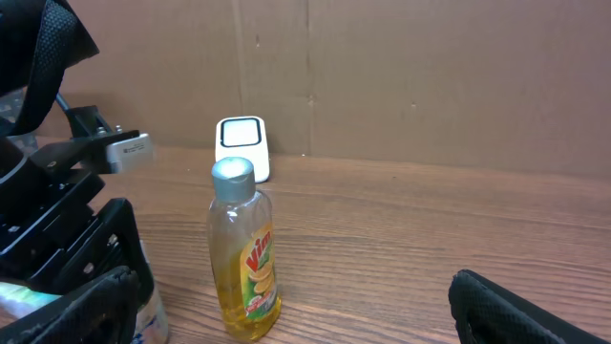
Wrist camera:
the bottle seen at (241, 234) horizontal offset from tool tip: left by 1.9 in
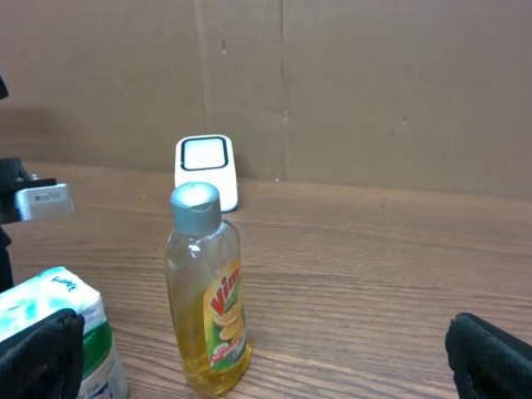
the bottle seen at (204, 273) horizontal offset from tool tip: left by 1.9 in
